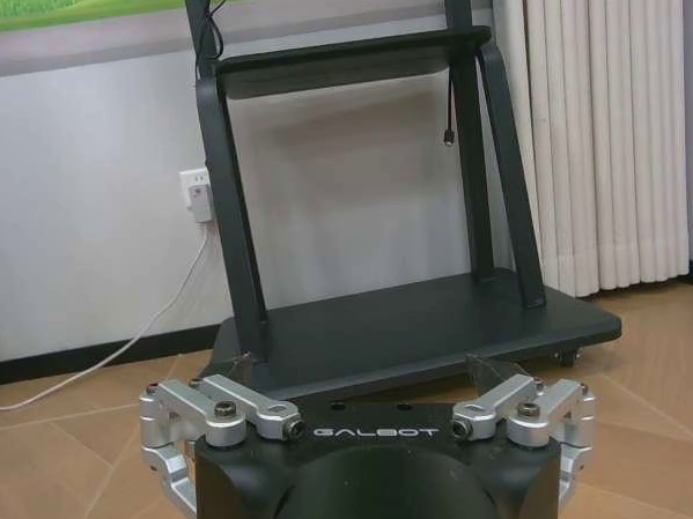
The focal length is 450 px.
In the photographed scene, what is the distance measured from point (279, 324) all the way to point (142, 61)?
64.6 centimetres

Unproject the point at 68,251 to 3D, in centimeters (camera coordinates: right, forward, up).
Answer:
(-64.6, 103.5, 1.9)

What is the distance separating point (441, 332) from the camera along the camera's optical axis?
0.798 metres

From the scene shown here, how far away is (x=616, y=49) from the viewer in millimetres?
935

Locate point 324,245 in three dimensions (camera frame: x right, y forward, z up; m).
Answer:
(-0.053, 1.098, 0.034)

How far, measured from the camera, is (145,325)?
1.090m

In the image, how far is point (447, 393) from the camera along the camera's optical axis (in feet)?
2.484

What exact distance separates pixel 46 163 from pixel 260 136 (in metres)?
0.480

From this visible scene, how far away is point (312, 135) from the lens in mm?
1046

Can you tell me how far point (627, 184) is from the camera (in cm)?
99.1

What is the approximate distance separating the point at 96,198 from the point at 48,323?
328 mm

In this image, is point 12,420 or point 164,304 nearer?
point 12,420

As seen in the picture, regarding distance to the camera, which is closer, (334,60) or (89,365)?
(334,60)

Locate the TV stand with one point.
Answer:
[413, 320]

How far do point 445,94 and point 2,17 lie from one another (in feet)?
3.176

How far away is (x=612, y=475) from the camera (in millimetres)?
535

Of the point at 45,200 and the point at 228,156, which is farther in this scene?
the point at 45,200

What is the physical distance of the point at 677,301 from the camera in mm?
989
